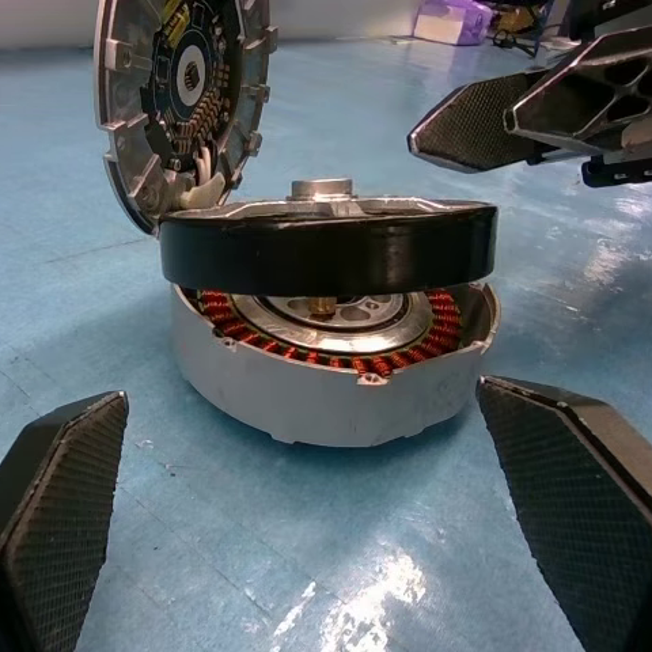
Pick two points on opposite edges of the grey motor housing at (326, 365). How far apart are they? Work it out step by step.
Real size ≈ 7.8 cm
Edges: (180, 367), (482, 364)
Apparent size = √((482 − 180)² + (367 − 364)²) = 302 px
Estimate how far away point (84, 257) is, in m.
0.219
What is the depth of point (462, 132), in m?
0.169
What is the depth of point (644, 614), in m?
0.063
